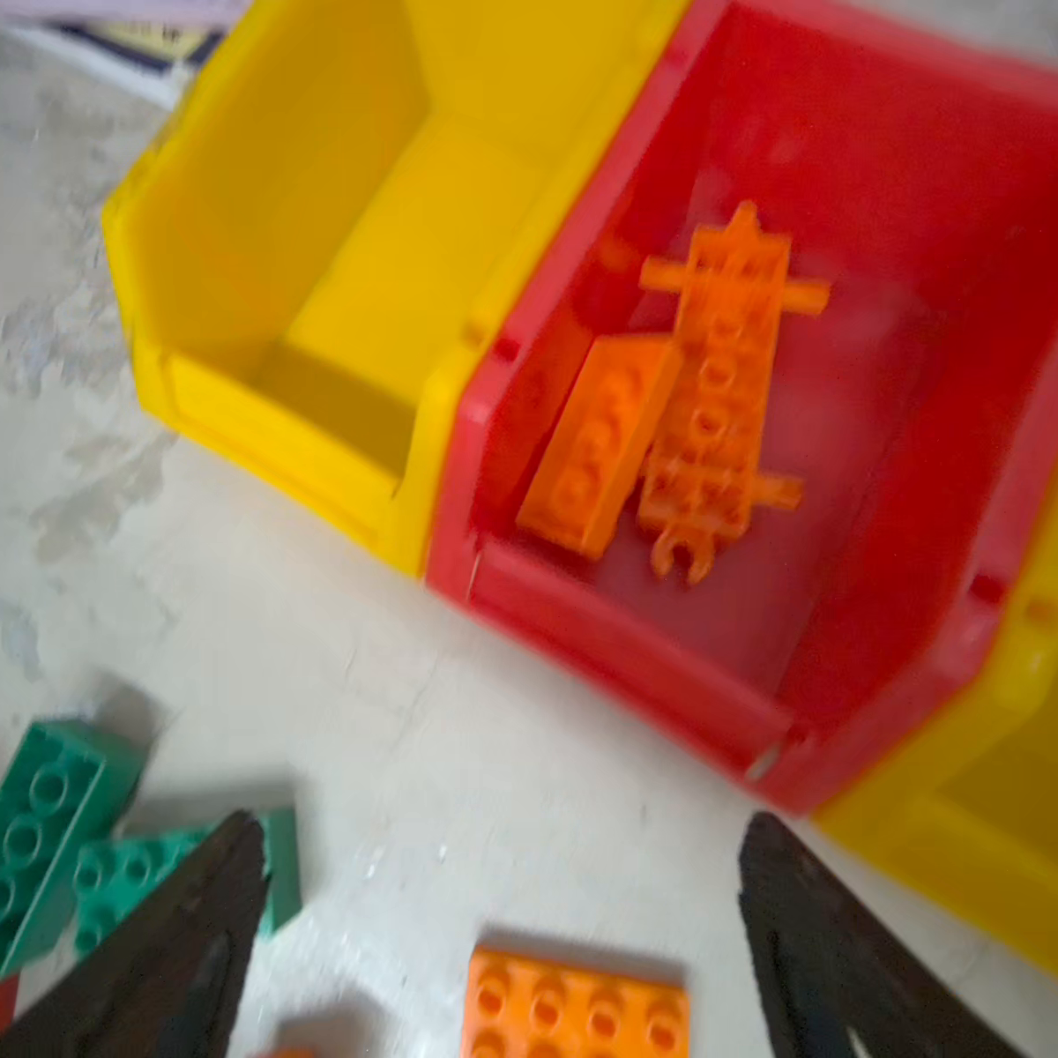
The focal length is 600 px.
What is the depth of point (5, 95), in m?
0.297
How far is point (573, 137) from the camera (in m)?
0.156
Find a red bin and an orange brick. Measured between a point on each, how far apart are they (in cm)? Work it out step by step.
Red bin: pixel (856, 631), depth ~ 15.4 cm
Orange brick: pixel (571, 1003), depth ~ 17.1 cm
Offset in the image plane ~ 12.5 cm
Depth offset = 17.1 - 15.4 = 1.7 cm
Total distance = sqrt(offset in the image plane**2 + depth offset**2) = sqrt(12.5**2 + 1.7**2) = 12.6 cm
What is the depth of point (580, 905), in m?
0.185
